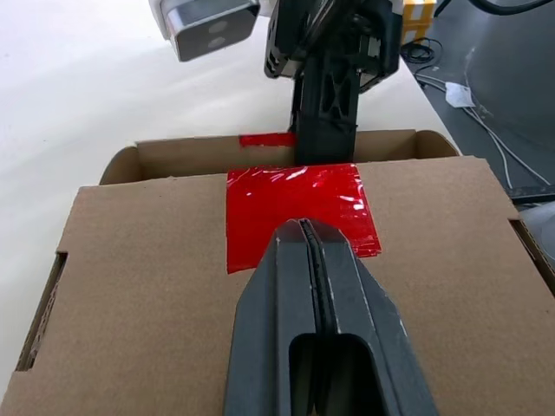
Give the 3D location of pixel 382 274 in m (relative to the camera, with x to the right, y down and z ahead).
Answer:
(0.032, 0.020, 0.102)

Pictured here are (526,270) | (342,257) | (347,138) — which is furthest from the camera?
(347,138)

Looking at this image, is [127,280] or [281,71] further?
[281,71]

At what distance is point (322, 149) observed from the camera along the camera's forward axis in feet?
0.552

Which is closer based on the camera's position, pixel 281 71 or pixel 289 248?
pixel 289 248

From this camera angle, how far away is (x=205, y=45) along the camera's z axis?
0.558 ft

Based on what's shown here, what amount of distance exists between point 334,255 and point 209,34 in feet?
0.447

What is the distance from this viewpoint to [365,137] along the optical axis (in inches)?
6.99

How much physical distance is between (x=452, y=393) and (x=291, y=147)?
0.128 metres

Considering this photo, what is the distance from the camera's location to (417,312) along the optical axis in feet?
0.309

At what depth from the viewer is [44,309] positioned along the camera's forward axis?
99mm

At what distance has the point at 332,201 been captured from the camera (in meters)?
0.120

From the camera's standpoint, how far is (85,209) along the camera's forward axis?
0.399 ft

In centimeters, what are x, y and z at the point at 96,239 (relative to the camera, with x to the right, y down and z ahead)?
(-6.0, 1.0, 11.3)

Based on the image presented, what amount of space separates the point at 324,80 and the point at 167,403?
142 millimetres

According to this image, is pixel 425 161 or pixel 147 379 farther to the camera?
pixel 425 161

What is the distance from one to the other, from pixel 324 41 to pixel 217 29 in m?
0.052

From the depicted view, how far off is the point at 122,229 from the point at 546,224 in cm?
40.6

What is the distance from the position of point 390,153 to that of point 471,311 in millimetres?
105

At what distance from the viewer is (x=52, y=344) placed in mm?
92

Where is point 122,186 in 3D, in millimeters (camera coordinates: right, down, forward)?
(-58, -8, 127)

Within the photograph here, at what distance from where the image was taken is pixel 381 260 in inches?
4.11

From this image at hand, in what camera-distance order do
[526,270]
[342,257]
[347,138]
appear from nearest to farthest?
[342,257] → [526,270] → [347,138]
